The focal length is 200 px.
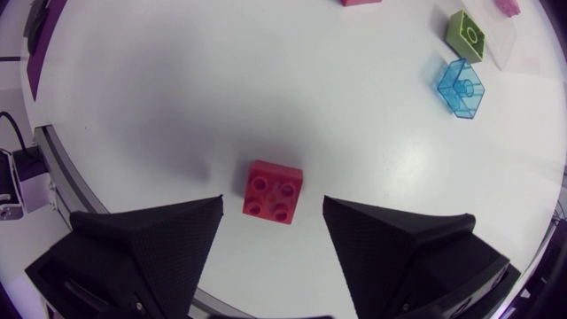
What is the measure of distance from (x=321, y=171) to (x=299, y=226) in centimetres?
4.4

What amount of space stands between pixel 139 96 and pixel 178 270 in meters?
0.138

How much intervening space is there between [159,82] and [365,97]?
0.149 meters

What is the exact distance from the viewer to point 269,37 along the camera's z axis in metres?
0.118

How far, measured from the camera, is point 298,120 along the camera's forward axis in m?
0.126

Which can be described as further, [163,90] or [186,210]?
[163,90]

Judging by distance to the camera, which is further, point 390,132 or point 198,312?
point 198,312

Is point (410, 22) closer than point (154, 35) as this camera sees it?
Yes

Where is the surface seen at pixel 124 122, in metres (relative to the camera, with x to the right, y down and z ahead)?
(-0.133, -0.023, 0.140)

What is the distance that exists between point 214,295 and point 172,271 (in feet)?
0.502

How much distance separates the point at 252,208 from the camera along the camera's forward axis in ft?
0.386

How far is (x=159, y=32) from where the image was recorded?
0.124 m

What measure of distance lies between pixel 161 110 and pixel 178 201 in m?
0.073

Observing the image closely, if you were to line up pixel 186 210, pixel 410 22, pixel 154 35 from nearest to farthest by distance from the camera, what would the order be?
1. pixel 186 210
2. pixel 410 22
3. pixel 154 35

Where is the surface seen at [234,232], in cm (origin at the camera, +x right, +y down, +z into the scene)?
(-3.2, 6.5, 14.5)

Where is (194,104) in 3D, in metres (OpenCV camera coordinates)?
(-0.057, -0.032, 0.131)

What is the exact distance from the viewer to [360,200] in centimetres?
13.0

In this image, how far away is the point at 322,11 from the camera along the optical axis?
4.36 inches

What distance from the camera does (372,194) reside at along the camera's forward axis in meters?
0.128

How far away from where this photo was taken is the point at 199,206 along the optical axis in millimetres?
82

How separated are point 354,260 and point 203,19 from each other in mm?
175

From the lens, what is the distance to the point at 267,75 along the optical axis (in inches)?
4.83

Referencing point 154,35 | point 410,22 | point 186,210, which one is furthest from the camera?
point 154,35
